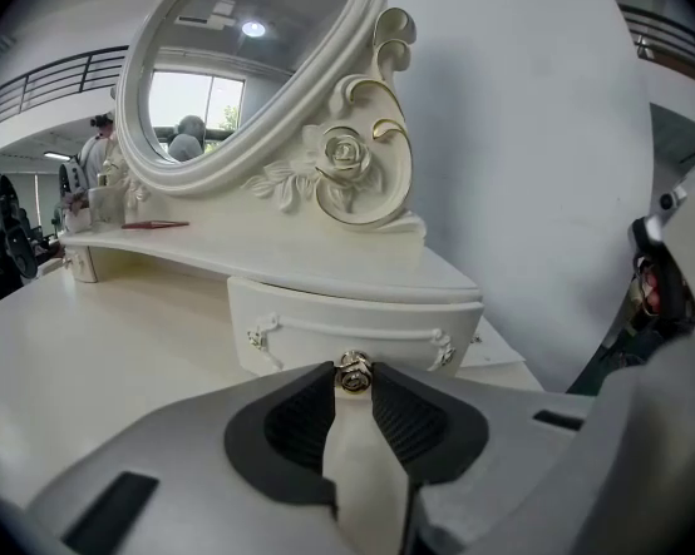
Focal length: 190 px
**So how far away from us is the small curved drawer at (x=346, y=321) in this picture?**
The small curved drawer at (x=346, y=321) sits about 10.7 cm away.

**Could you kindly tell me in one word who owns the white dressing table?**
Unknown

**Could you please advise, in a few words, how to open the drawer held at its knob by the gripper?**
Pull the knob gently and straight.

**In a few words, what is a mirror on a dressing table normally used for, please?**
Checking one's appearance while grooming.

